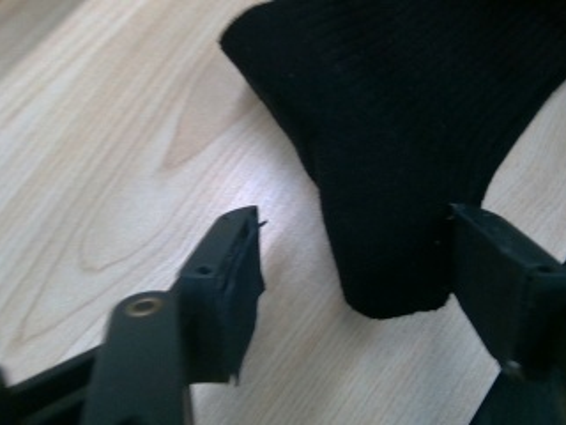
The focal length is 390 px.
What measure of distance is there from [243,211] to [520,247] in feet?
0.21

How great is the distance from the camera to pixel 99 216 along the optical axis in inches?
5.30

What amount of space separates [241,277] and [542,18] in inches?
5.89

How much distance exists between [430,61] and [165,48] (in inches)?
3.82

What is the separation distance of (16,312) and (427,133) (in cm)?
14.0

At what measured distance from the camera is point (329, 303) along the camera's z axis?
125 mm

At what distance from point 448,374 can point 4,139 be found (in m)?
0.17

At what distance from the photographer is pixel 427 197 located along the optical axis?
0.09 meters

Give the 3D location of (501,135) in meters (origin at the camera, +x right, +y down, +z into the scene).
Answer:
(0.079, -0.028, 0.131)

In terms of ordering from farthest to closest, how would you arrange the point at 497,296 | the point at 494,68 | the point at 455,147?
1. the point at 494,68
2. the point at 455,147
3. the point at 497,296

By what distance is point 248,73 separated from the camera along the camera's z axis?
102 millimetres

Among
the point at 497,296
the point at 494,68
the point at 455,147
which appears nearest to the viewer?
the point at 497,296

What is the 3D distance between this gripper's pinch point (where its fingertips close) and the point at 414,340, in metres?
0.04

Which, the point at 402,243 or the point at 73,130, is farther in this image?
the point at 73,130

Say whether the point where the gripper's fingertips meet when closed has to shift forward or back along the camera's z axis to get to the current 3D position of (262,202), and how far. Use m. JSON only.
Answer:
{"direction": "forward", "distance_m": 0.021}

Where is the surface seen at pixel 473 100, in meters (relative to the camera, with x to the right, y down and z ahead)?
(0.068, -0.040, 0.132)

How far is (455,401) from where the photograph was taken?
0.12 meters

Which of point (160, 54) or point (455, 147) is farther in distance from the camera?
point (160, 54)

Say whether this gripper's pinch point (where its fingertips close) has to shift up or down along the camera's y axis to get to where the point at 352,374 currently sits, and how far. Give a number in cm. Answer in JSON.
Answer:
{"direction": "down", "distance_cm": 4.4}

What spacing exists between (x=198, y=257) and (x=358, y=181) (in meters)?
0.04

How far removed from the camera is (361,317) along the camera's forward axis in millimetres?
124

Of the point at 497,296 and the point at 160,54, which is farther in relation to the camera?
the point at 160,54

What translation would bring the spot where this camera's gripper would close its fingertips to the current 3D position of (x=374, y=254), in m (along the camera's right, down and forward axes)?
(0.002, 0.002, -0.022)

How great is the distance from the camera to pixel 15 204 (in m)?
0.14

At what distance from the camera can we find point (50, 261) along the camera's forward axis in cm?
13.3

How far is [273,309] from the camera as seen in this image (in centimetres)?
12.6

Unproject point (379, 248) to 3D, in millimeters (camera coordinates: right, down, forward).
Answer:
(23, 9, 91)
